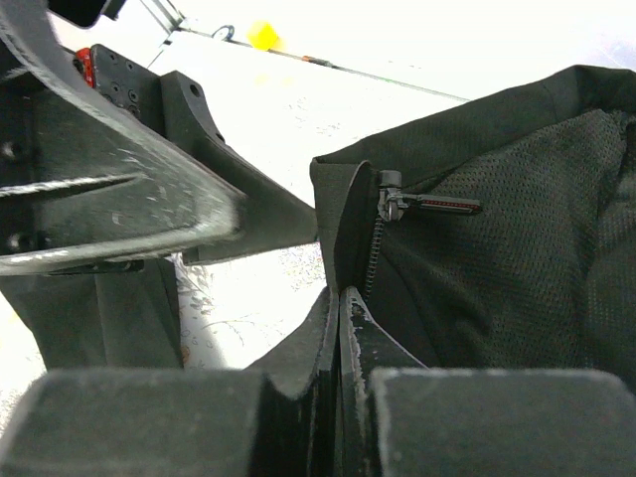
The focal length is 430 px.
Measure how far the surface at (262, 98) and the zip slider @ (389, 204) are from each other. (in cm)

37.9 centimeters

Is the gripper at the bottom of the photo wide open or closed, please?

The gripper is closed, with its tips together on the fabric.

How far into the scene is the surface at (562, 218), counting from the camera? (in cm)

24.2 centimeters

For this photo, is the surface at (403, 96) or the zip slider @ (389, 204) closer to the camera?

the zip slider @ (389, 204)

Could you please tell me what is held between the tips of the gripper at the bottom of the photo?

The edge of the black fabric, just below the zip slider, is between the gripper's tips.

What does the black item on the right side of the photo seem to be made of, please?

It seems to be made of fabric, with a mesh-like section.

